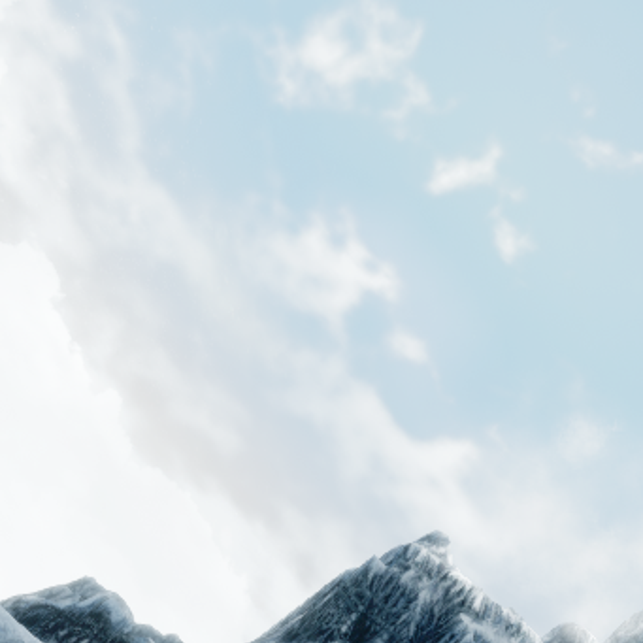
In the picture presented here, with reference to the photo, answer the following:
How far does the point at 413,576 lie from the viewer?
2552 cm

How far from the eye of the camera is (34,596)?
1914 centimetres

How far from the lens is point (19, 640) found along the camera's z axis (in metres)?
12.4

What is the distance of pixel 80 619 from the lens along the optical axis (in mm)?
19116

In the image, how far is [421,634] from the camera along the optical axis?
23.0 metres
